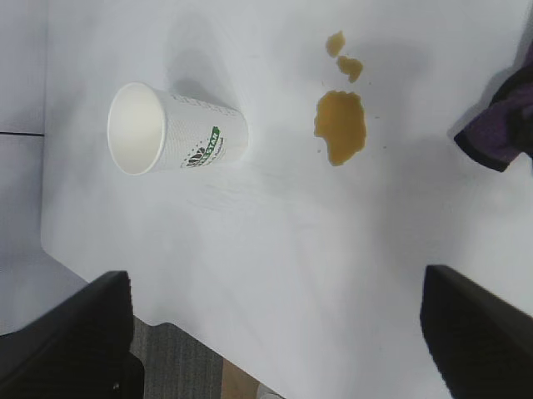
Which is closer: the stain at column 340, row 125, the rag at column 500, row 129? the rag
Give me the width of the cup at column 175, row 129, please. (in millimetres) approximately 65 mm
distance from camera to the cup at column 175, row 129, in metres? approximately 0.335 m
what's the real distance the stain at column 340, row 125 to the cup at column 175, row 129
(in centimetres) approximately 13.8 cm
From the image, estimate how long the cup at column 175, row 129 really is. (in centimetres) approximately 12.9 cm
